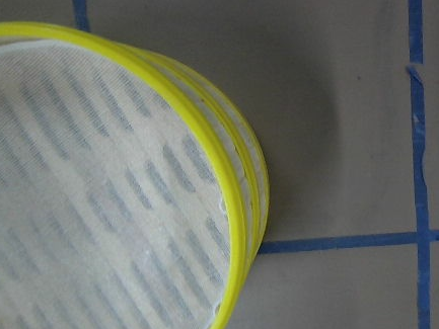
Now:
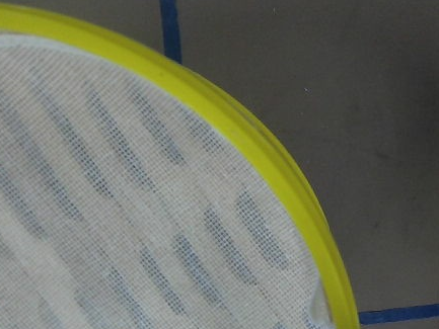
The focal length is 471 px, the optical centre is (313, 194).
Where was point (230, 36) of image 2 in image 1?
out of view
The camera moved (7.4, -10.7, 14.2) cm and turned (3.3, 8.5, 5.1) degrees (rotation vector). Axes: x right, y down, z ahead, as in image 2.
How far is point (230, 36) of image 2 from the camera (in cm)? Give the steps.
In image 1: out of view, so can't triangulate
Depth by eye ≈ 29.0 cm
